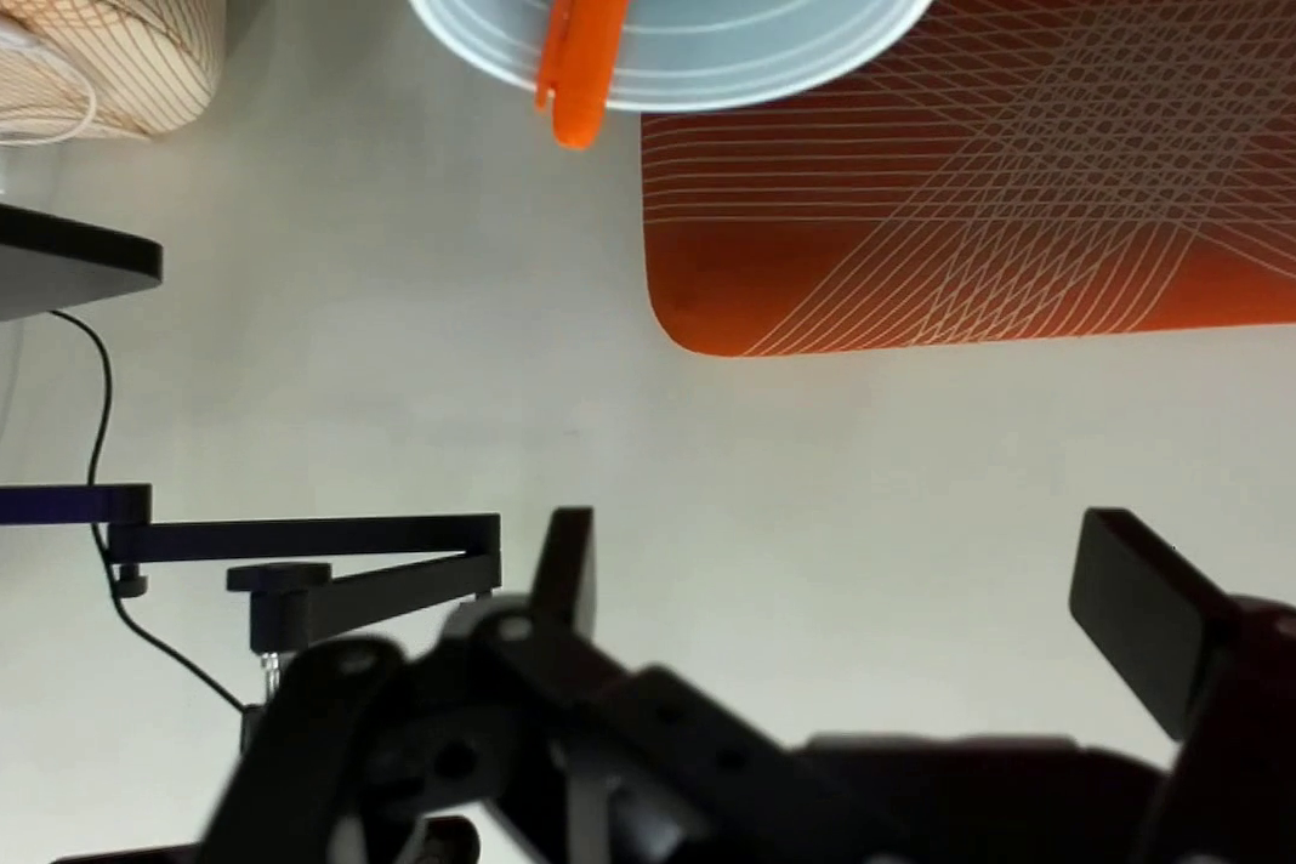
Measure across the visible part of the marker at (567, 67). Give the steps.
Physical size ≈ 1.5 cm
Edges: (539, 62), (612, 77)
Size in the image = sqrt((612 - 539)^2 + (77 - 62)^2) = 75 px
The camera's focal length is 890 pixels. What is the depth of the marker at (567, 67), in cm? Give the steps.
Distance from the camera = focal length * physical size / size in the image = 890 * 1.5 / 75 = 17.8 cm
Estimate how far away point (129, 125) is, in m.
1.169
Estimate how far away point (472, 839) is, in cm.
39.5
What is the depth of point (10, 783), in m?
1.251
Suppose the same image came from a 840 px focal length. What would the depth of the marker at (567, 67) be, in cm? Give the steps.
Distance from the camera = focal length * physical size / size in the image = 840 * 1.5 / 75 = 16.8 cm
